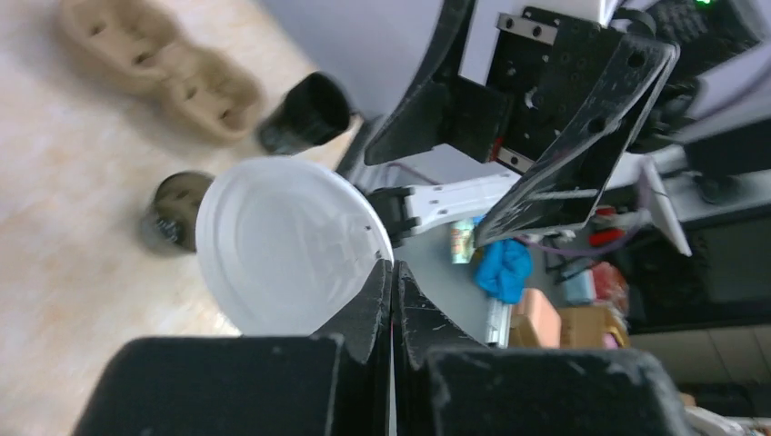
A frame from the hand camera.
sideways move needed to align with the dark cup at (x=169, y=218)?
Answer:
I'd say 0.22 m to the left.
How much further along its pointing direction must the tool tip go to reach the level of the lidless black cup at (x=309, y=120)?
Answer:
It's 0.35 m.
my fingertips and the lid at (x=293, y=241), less than 0.1 m apart?
Answer:
yes
distance left right from fingers to the lidless black cup at (x=309, y=120)?
Answer:
My estimate is 0.11 m to the left.
tcp to the dark cup at (x=169, y=218) along the approach axis, how far
Answer:
Approx. 0.17 m.
